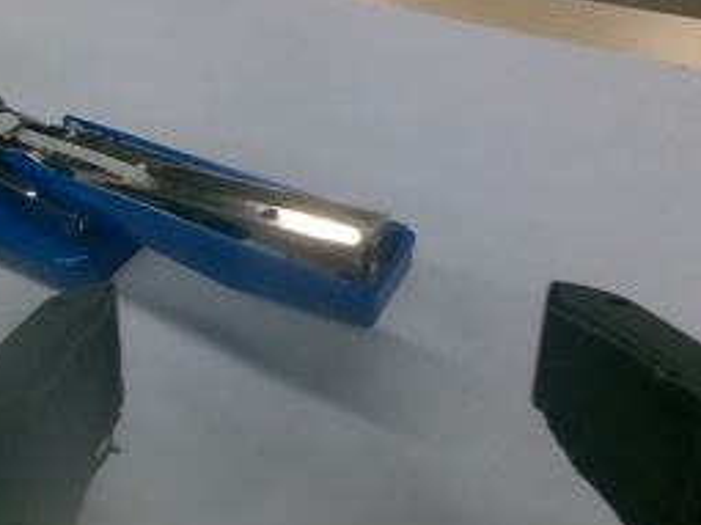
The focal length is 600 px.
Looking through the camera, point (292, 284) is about 13.4 centimeters away.
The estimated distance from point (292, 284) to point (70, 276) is 7.2 centimeters.
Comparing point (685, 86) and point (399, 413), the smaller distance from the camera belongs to point (399, 413).
